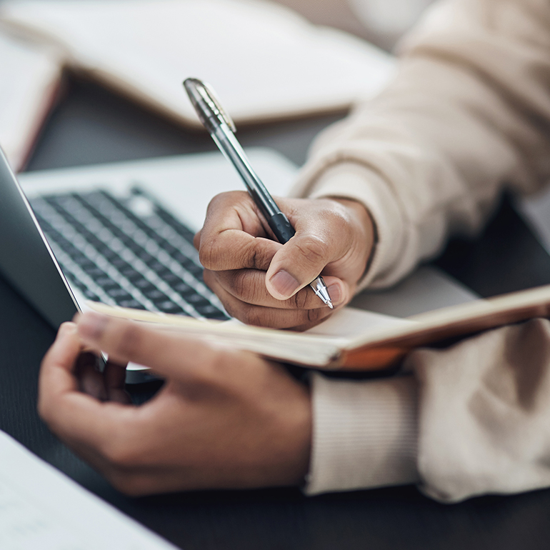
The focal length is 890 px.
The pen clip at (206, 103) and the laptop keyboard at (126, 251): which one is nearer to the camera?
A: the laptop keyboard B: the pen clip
B: the pen clip

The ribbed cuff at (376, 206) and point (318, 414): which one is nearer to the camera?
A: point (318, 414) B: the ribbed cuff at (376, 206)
A: point (318, 414)

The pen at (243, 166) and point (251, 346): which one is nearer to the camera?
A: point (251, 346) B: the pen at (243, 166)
A: point (251, 346)

